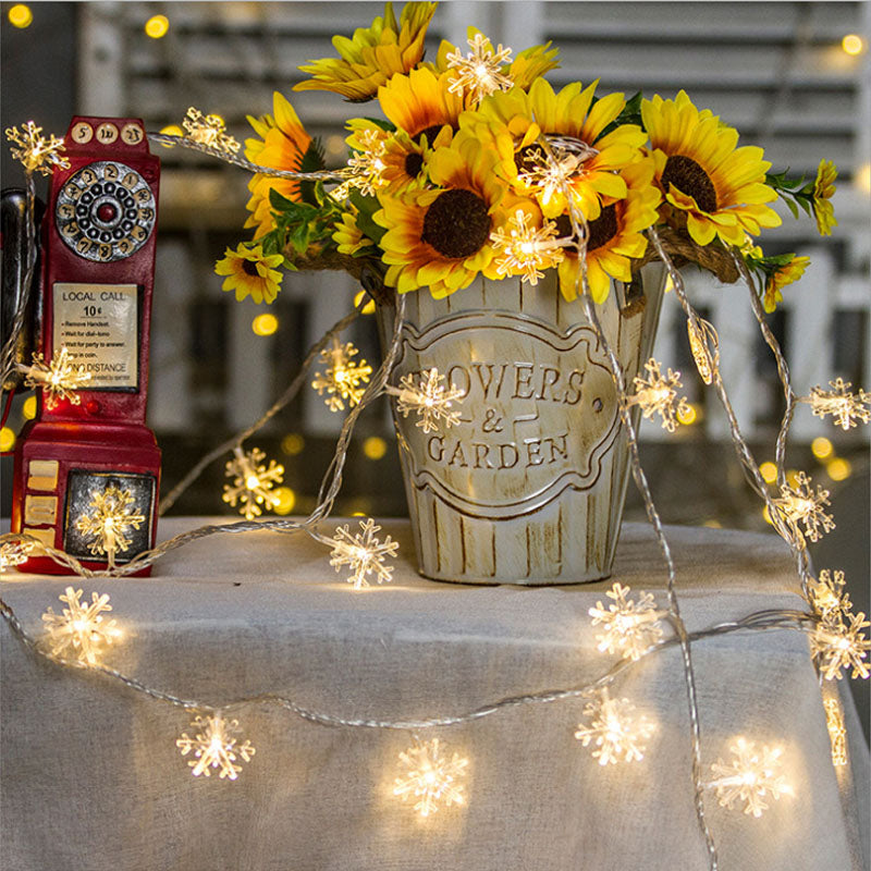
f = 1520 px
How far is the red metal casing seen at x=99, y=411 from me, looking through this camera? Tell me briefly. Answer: That's 87 cm.
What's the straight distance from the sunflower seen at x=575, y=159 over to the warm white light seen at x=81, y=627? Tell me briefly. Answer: I get 33 cm.
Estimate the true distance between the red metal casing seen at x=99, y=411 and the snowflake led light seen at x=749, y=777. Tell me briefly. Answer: roughly 41 cm
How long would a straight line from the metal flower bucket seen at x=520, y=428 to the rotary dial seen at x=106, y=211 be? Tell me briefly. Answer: It's about 27 cm.
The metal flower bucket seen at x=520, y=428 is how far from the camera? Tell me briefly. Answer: Roughly 83 cm.
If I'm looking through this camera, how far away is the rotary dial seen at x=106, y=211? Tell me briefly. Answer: That's 87 cm.
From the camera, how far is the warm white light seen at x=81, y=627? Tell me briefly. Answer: I'd say 73 cm.
